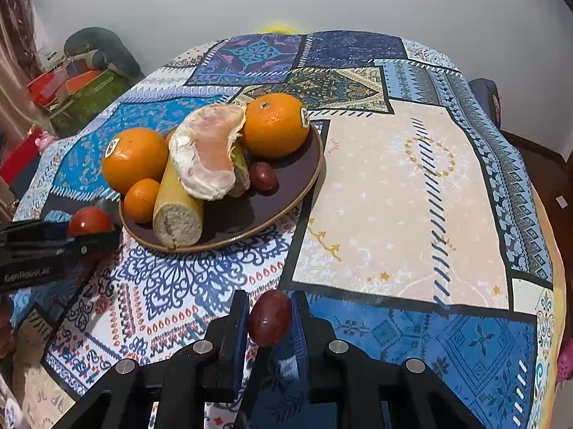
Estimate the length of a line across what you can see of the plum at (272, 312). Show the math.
Actual size ~ 2.8 cm
Edge pixels: (257, 344), (283, 291)
Size in the image = sqrt((283 - 257)**2 + (344 - 291)**2) = 59 px
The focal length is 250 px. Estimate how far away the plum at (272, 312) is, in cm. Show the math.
Depth = focal length * actual size / size in the image = 250 * 2.8 / 59 = 11.9 cm
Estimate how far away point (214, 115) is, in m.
0.184
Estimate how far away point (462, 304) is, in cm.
12.4
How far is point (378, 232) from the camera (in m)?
0.166
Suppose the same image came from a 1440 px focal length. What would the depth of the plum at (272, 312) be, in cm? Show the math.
Depth = focal length * actual size / size in the image = 1440 * 2.8 / 59 = 68.3 cm
